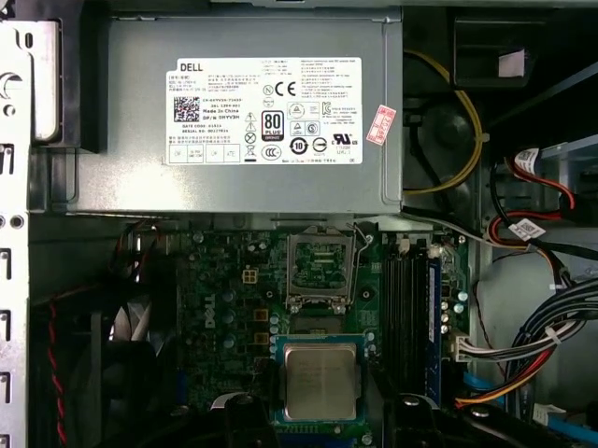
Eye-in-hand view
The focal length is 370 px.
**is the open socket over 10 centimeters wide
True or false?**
false

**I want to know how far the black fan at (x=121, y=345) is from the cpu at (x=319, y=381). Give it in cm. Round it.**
They're about 10 centimeters apart.

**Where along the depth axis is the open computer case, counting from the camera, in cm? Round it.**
Close to 13 centimeters.

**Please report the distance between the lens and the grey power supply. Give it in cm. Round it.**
15 centimeters or so.

